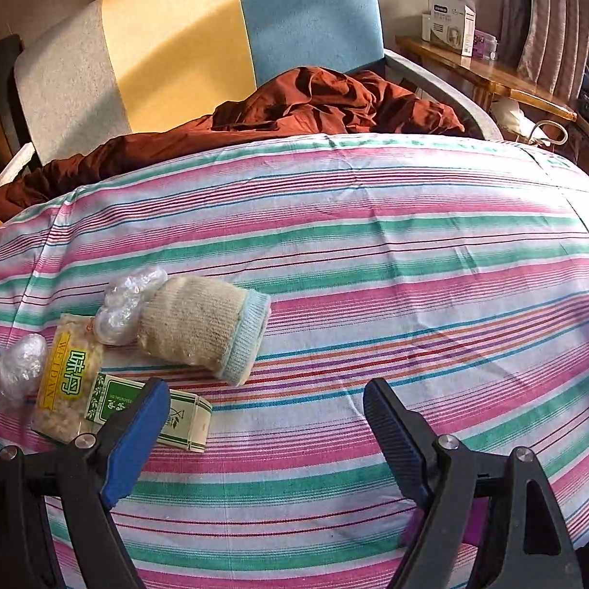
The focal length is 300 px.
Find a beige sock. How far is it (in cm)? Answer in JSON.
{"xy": [200, 331], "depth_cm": 15.5}
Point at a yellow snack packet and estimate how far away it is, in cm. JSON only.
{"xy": [67, 382], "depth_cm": 16.1}
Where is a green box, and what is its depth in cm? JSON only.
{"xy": [187, 422], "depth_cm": 13.7}
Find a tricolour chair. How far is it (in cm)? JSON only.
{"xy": [176, 58], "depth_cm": 55.8}
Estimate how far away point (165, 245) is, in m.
0.241
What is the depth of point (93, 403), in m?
0.144
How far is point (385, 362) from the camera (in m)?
0.171
